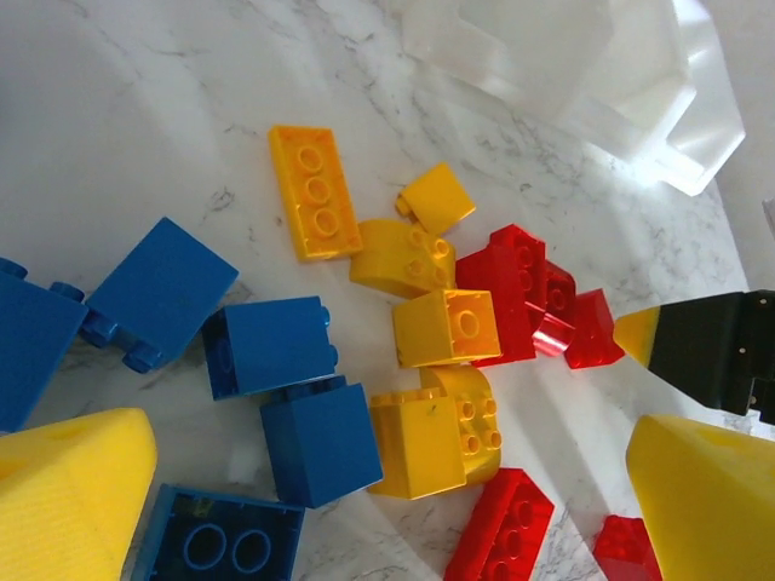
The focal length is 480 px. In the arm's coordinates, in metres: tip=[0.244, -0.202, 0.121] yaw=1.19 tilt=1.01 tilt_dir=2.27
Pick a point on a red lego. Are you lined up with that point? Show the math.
Red lego: at (501, 539)
Spot straight below the gripper: (216, 440)
Gap right in the picture ≈ 0.134 m
Gap up in the picture ≈ -0.042 m
Picture right, in the arm's axes = (cos(yaw), sin(yaw)) = (cos(1.19), sin(1.19)) = (0.372, 0.928)
Picture up, in the arm's axes = (-sin(yaw), cos(yaw)) = (-0.928, 0.372)
Move = gap right * picture right + gap up * picture up = 0.134 * (0.372, 0.928) + (-0.042) * (-0.928, 0.372) = (0.089, 0.109) m
Target = tip + move = (0.244, -0.202) + (0.089, 0.109) = (0.333, -0.093) m
Length of the move = sqrt(0.089^2 + 0.109^2) = 0.141 m
Lined up (within 0.02 m)? 0.141 >= 0.02, so no
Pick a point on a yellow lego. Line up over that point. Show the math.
Yellow lego: at (308, 166)
Spot straight below the gripper: (216, 440)
Gap right in the picture ≈ 0.025 m
Gap up in the picture ≈ 0.126 m
Picture right, in the arm's axes = (cos(yaw), sin(yaw)) = (cos(1.19), sin(1.19)) = (0.372, 0.928)
Picture up, in the arm's axes = (-sin(yaw), cos(yaw)) = (-0.928, 0.372)
Move = gap right * picture right + gap up * picture up = 0.025 * (0.372, 0.928) + 0.126 * (-0.928, 0.372) = (-0.108, 0.070) m
Target = tip + move = (0.244, -0.202) + (-0.108, 0.070) = (0.136, -0.132) m
Length of the move = sqrt((-0.108)^2 + 0.070^2) = 0.129 m
Lined up already (within 0.02 m)? 0.129 >= 0.02, so no
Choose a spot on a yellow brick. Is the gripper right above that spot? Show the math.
Yellow brick: at (445, 327)
Spot straight below the gripper: (216, 440)
Gap right in the picture ≈ 0.080 m
Gap up in the picture ≈ 0.049 m
Picture right, in the arm's axes = (cos(yaw), sin(yaw)) = (cos(1.19), sin(1.19)) = (0.372, 0.928)
Picture up, in the arm's axes = (-sin(yaw), cos(yaw)) = (-0.928, 0.372)
Move = gap right * picture right + gap up * picture up = 0.080 * (0.372, 0.928) + 0.049 * (-0.928, 0.372) = (-0.016, 0.092) m
Target = tip + move = (0.244, -0.202) + (-0.016, 0.092) = (0.228, -0.110) m
Length of the move = sqrt((-0.016)^2 + 0.092^2) = 0.093 m
Lined up (within 0.02 m)? 0.093 >= 0.02, so no
